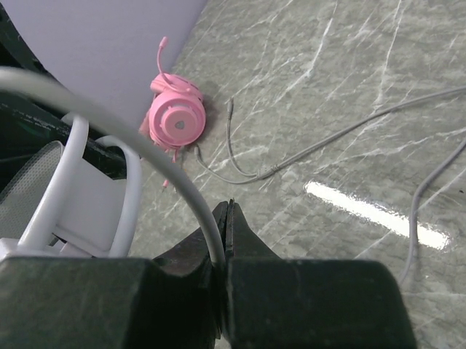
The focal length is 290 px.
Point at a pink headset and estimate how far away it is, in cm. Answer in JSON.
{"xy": [173, 123], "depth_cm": 51.5}
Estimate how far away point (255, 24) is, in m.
0.578
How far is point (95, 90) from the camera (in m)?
0.700
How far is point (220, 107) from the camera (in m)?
0.554
